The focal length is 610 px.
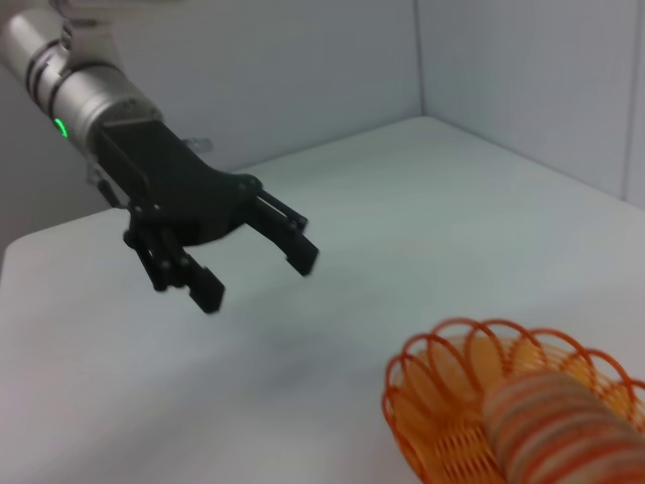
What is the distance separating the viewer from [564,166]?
2.009 ft

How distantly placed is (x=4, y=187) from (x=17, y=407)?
36.0cm

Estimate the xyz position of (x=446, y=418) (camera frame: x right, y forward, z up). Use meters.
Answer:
(0.069, 0.361, -0.103)

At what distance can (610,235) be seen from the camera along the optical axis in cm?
51.2

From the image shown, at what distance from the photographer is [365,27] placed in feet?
2.520

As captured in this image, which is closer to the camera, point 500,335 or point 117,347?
point 500,335

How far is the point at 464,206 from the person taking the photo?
60.5 centimetres

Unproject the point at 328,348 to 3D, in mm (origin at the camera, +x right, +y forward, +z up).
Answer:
(-1, 450, -77)

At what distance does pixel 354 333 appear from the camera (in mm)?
459

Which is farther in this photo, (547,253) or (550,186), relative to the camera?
(550,186)

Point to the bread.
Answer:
(564, 429)

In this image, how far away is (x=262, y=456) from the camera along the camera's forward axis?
1.217 ft

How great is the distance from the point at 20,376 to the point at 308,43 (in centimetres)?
49.0

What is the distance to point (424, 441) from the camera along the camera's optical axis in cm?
35.0

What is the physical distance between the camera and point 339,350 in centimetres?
44.5

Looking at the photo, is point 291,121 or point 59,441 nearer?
point 59,441

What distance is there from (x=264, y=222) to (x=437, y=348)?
0.143 meters

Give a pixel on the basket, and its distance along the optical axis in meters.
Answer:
[444, 393], 0.373 meters

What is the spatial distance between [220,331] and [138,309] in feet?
0.321
